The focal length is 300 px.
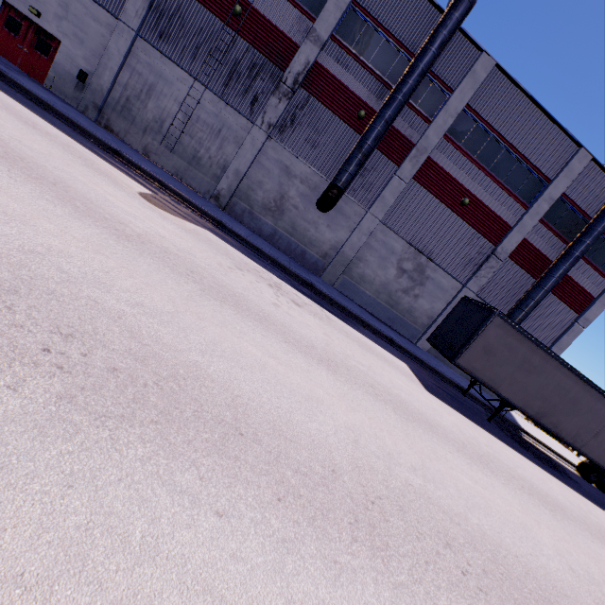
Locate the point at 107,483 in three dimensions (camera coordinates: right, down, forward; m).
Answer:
(-1.31, 1.22, 2.04)

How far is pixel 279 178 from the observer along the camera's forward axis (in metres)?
17.5

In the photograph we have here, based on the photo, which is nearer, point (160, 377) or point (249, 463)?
point (249, 463)

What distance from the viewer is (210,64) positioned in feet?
52.4

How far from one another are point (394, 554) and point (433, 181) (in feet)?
62.3

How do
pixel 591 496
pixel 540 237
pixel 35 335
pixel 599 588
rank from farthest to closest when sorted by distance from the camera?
pixel 540 237, pixel 591 496, pixel 599 588, pixel 35 335

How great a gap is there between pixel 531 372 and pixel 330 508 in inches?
539

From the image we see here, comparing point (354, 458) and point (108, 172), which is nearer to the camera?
point (354, 458)

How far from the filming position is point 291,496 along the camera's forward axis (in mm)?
2918

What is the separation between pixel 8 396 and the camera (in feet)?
6.95

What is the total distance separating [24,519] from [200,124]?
62.6ft

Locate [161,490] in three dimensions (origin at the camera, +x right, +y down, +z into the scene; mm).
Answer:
(-1036, 1375, 2217)

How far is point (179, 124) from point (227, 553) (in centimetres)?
1959

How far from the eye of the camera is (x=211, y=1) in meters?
15.3

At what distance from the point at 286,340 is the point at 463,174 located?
17.2 m

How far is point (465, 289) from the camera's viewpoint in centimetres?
1952

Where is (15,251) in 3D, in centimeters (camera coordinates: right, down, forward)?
(-332, -58, 350)

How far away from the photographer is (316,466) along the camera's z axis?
3.53m

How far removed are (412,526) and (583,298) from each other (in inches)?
952

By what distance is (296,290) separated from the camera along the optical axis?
12078 millimetres

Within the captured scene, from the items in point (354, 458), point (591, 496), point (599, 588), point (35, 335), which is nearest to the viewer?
point (35, 335)

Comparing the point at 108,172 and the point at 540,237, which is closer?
the point at 108,172

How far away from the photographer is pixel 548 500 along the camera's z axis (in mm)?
8539
